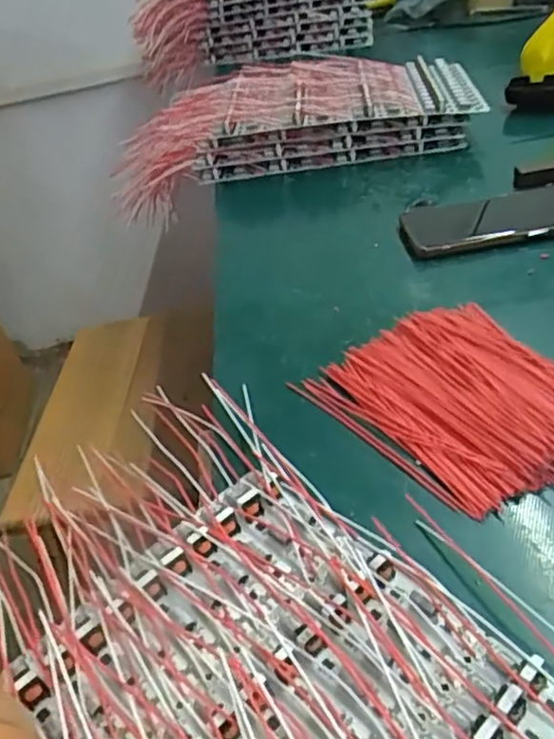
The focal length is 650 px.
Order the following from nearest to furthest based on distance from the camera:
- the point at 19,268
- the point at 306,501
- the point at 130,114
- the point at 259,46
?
the point at 306,501 < the point at 259,46 < the point at 130,114 < the point at 19,268

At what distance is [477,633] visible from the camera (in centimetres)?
26.0

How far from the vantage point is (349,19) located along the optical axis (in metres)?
1.071

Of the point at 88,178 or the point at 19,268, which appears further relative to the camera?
the point at 19,268

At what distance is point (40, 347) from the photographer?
1.736 m

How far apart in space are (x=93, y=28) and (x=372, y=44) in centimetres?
59.6

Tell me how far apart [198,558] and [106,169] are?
1.211 m

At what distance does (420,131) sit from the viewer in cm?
66.6

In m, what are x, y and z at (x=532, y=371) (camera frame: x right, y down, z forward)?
(0.148, 0.002, 0.363)

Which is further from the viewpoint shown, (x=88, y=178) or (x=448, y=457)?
(x=88, y=178)

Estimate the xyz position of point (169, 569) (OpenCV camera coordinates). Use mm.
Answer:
(-49, 93, 304)

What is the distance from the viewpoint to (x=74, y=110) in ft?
4.284

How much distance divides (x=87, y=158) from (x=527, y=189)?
103.1 cm

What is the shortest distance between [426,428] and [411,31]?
90.7 centimetres

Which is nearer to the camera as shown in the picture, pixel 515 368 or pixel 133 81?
pixel 515 368

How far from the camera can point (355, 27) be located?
1.063 m

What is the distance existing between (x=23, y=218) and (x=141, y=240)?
25.9 cm

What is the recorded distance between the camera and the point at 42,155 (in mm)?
1386

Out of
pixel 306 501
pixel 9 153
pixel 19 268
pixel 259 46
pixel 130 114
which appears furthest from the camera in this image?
pixel 19 268

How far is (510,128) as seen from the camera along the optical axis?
2.278 feet

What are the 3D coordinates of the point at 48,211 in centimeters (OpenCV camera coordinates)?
(-49.3, -34.2, 147.3)

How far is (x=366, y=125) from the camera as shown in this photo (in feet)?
2.210

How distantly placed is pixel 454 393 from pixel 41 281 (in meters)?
1.403
